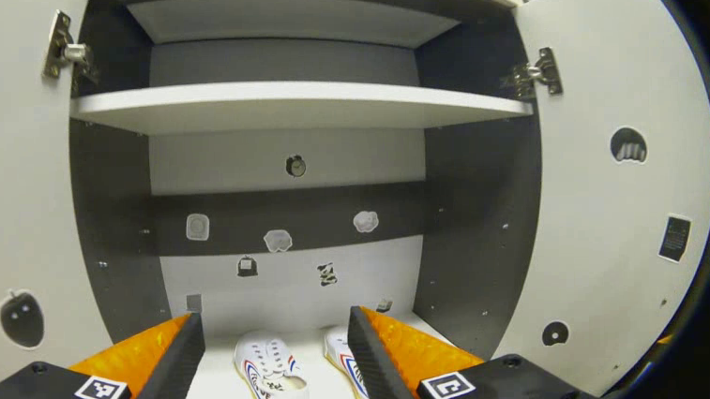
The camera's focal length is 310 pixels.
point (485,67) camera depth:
38.3 cm
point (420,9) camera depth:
33.4 cm
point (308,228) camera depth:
52.2 cm
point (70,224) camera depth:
15.3 cm
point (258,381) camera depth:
34.2 cm
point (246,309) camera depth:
51.2 cm
